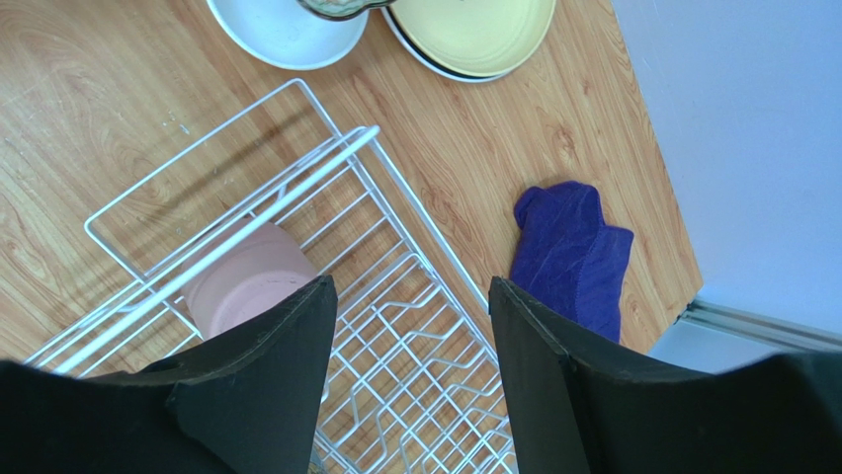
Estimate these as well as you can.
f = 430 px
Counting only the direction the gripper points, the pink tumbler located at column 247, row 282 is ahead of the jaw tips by 2.7 cm.
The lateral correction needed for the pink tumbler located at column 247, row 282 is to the left.
